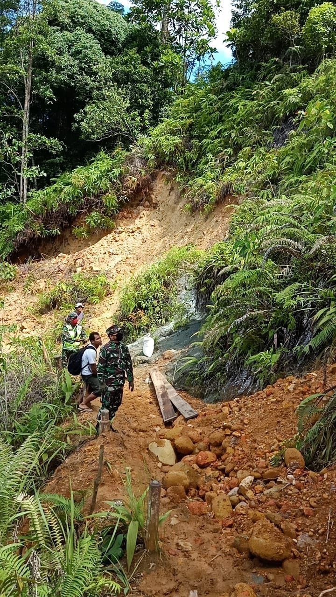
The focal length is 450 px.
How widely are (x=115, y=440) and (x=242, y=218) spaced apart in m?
5.29

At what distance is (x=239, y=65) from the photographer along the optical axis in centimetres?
1409

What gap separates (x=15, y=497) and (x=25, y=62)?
1525cm

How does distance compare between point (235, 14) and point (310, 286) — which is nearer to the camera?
point (310, 286)

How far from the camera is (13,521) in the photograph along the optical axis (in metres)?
3.97

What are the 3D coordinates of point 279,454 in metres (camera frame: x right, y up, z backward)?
(1.07, -1.50, -4.32)

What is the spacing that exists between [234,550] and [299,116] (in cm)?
923

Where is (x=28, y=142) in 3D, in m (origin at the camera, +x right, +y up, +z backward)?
(-4.60, 5.13, -14.81)

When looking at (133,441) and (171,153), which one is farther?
(171,153)

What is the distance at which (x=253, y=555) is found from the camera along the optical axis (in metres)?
3.30

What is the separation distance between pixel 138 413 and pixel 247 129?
333 inches

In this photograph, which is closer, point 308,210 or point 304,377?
point 304,377

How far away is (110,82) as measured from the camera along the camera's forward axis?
15359 millimetres

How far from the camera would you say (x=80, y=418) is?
20.1 feet

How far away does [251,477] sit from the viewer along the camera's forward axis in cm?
423

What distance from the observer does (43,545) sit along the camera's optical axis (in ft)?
10.5

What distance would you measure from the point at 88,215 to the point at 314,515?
11955 millimetres

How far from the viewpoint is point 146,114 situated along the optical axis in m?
15.4

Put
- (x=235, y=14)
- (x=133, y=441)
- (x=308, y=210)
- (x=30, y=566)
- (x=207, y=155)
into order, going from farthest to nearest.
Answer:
(x=235, y=14)
(x=207, y=155)
(x=308, y=210)
(x=133, y=441)
(x=30, y=566)

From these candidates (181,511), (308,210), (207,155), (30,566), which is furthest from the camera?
(207,155)

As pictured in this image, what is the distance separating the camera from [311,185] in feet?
24.6

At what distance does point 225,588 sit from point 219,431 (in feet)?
7.01

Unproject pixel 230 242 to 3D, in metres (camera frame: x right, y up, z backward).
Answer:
(1.18, 1.06, -8.50)
